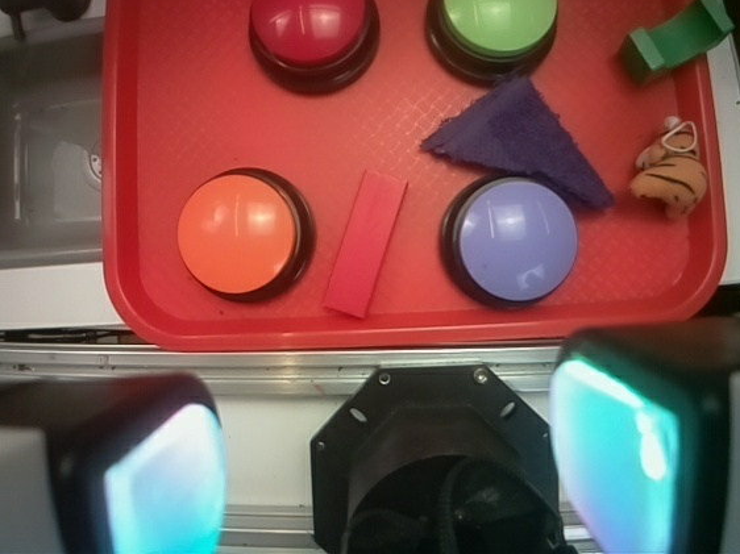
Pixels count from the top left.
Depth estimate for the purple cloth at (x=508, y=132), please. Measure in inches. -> approx. 10.9 in
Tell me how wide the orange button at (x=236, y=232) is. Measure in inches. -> approx. 2.9 in
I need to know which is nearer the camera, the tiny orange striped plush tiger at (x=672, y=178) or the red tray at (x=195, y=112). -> the tiny orange striped plush tiger
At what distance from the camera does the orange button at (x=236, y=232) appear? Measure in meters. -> approx. 0.260 m
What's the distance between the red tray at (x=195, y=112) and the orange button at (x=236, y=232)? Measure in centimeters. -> approx. 9.8 cm
